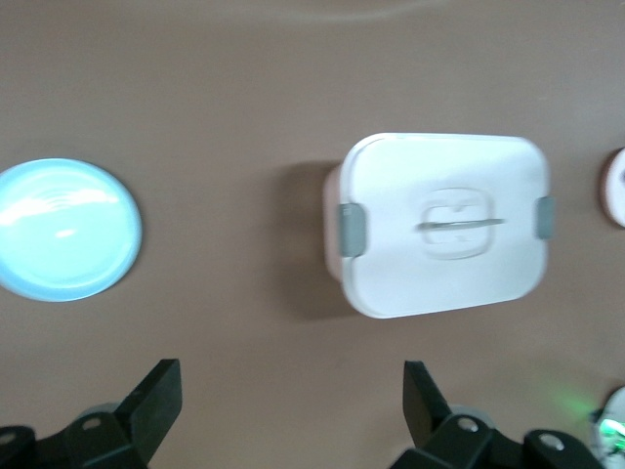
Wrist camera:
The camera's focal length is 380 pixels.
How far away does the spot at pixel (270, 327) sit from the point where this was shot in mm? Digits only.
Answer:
604
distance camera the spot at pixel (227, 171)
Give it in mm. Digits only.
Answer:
562
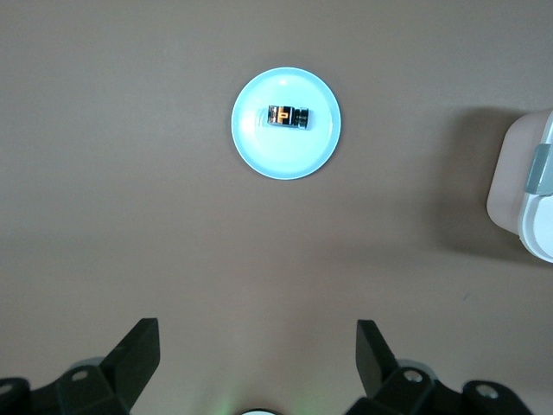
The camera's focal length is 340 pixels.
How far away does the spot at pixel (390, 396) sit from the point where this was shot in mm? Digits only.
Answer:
94
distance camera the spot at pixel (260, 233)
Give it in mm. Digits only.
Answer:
621
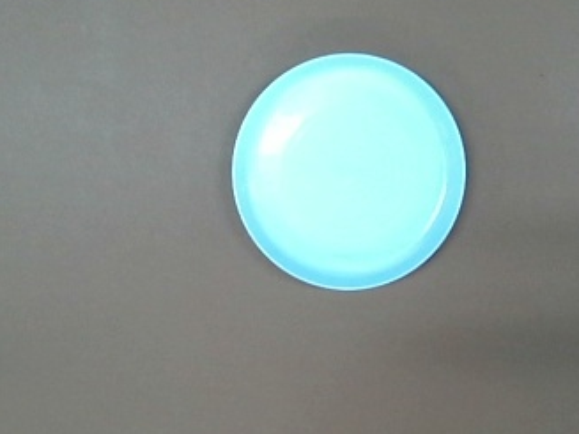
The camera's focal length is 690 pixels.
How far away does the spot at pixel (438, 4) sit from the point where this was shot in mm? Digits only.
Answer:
550
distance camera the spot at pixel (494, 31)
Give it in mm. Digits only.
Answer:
547
